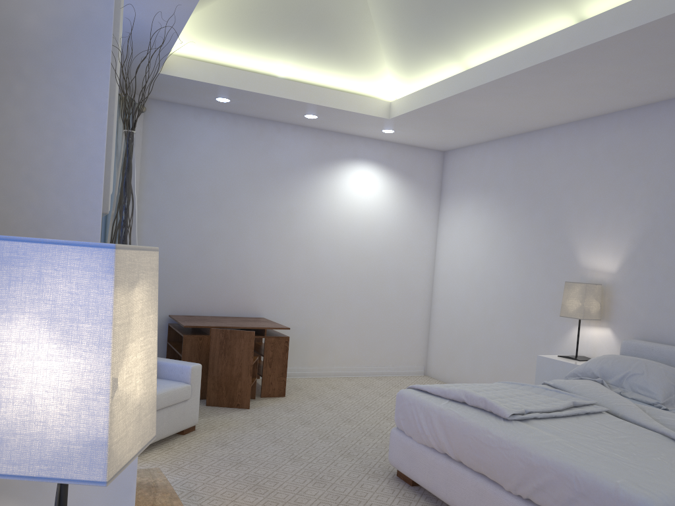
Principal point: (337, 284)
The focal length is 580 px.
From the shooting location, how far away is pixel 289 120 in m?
5.54

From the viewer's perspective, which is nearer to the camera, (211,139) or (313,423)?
(313,423)

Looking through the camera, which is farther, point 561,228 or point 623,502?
point 561,228

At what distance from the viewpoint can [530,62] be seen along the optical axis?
3.62 meters

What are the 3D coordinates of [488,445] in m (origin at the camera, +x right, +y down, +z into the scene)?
(0.67, 0.71, 2.58)

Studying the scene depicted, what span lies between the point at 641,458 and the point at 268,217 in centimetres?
407

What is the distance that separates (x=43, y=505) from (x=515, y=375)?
4.65m

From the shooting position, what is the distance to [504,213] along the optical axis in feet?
18.1

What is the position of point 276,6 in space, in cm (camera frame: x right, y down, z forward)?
(-45, -204, 429)

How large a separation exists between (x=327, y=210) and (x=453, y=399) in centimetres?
323

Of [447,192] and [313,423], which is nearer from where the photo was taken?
[313,423]

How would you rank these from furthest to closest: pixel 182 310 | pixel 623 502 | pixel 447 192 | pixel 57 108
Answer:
pixel 447 192 → pixel 182 310 → pixel 623 502 → pixel 57 108

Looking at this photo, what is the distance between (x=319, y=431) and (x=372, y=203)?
280 centimetres

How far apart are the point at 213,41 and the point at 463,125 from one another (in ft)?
7.41

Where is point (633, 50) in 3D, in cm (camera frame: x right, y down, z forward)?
(165, -130, 325)

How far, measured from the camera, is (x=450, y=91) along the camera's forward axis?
4380 mm

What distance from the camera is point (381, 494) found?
10.1 feet

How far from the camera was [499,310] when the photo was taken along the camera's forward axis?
217 inches

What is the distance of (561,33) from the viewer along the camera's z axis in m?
3.41

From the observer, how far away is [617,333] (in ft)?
14.2

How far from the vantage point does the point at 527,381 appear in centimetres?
514

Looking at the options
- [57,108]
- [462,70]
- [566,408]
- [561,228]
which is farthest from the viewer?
[561,228]

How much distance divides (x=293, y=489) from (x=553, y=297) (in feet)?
9.64
